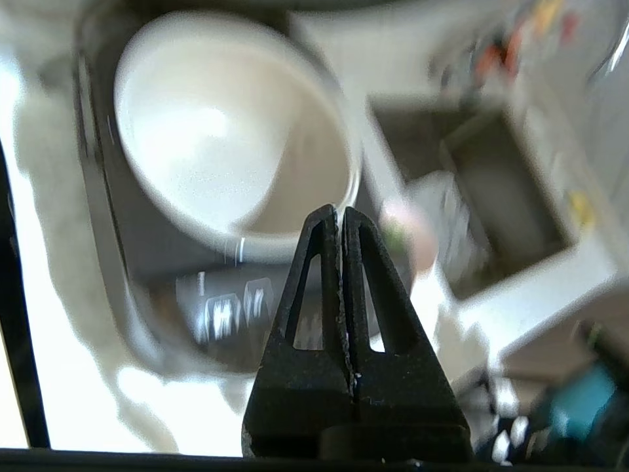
Seen from the camera, the spot at pixel (33, 275) lies at a depth of 0.40 meters.
The distance from the camera to the spot at pixel (228, 320) comes out to 0.29 meters.
From where the picture was taken, the spot at pixel (232, 400) is about 0.46 meters away.
A straight line from the spot at pixel (33, 275) to the spot at pixel (192, 57) would be 0.26 meters long.
The depth of the spot at pixel (76, 244) is 0.43 meters.
